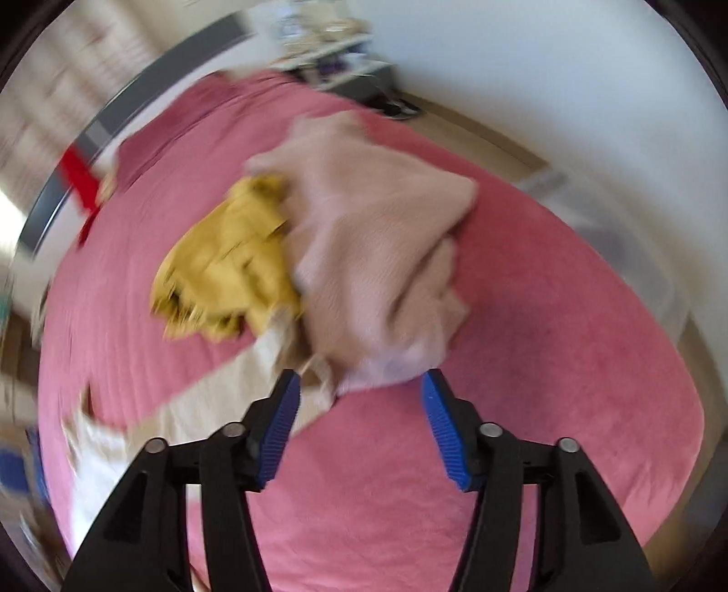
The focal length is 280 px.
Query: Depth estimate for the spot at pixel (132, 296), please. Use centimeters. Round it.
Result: The camera is 45 cm from the spot at pixel (132, 296).
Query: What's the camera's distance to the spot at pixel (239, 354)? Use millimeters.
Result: I'd estimate 317 mm.
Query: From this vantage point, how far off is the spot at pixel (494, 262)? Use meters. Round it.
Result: About 0.29 m.
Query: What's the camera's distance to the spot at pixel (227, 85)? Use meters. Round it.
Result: Depth: 0.85 m.
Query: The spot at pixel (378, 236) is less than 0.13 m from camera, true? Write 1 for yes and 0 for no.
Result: 0
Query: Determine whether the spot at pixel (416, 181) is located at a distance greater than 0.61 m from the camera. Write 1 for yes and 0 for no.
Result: 0
